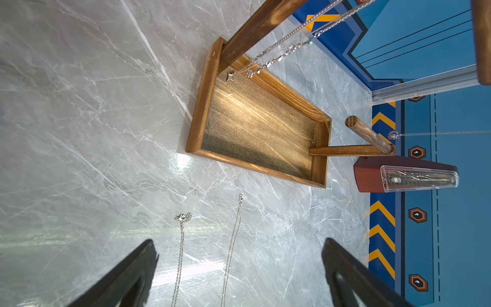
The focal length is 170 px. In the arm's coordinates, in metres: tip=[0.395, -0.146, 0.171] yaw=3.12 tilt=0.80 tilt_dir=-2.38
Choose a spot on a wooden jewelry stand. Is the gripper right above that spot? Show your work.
Wooden jewelry stand: pixel (258, 128)
Where the gripper would land: (168, 199)
Gap right in the image ≈ 0.148 m
Gap up in the image ≈ 0.100 m
Image right, in the arm's axes = (cos(yaw), sin(yaw)) = (cos(3.12), sin(3.12)) = (-1.000, 0.022)
Image up, in the arm's axes = (-sin(yaw), cos(yaw)) = (-0.022, -1.000)
Move = gap right · image right + gap up · image up = 0.148 · (-1.000, 0.022) + 0.100 · (-0.022, -1.000) = (-0.150, -0.097) m
Target = tip + move = (0.395, -0.146) + (-0.150, -0.097) = (0.245, -0.243) m
Distance to move = √((-0.150)² + (-0.097)²) = 0.179 m
Lined up (within 0.02 m)? 0.179 ≥ 0.02, so no
